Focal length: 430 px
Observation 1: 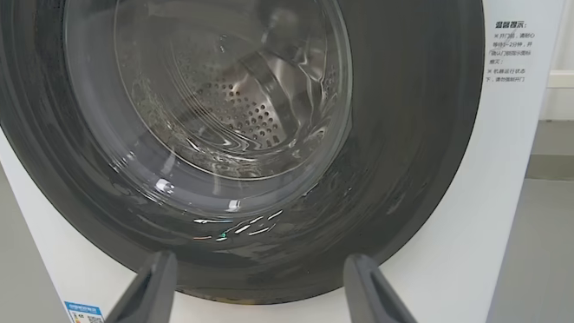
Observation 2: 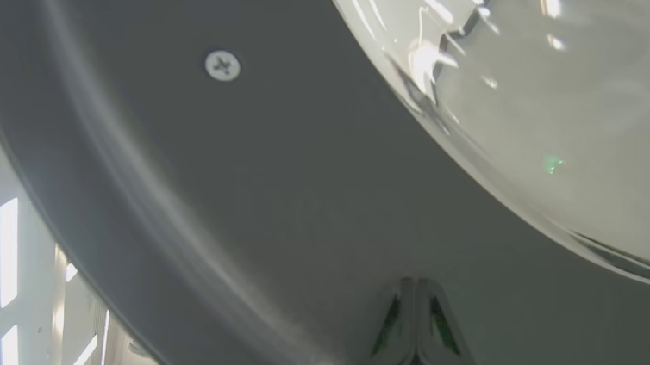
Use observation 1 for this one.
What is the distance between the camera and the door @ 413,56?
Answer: 13.0 in
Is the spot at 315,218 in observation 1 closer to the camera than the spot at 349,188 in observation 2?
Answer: no
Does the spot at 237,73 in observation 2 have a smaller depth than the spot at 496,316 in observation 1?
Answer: yes
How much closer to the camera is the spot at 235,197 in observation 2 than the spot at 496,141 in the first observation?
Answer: 9.8 in
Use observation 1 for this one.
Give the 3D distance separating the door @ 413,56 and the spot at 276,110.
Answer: 6.3 in
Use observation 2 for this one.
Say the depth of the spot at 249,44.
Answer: 5.5 in
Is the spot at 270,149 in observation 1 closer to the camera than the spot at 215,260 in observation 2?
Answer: no
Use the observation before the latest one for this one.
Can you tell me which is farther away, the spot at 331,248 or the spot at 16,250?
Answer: the spot at 16,250
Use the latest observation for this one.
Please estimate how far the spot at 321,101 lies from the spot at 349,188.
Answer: 1.1 in
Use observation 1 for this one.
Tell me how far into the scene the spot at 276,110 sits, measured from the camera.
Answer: 17.7 in
